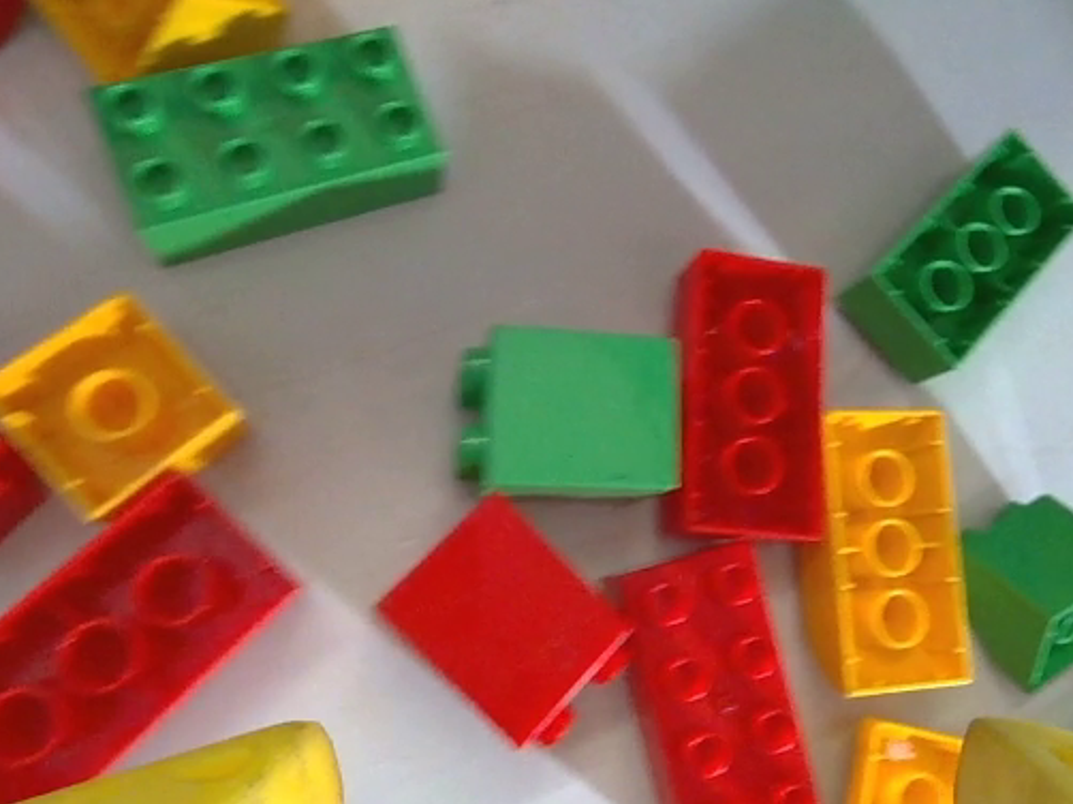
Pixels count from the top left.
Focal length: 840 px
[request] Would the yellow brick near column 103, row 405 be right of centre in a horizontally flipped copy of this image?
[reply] yes
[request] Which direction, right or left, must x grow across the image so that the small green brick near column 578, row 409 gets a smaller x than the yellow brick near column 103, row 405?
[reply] left
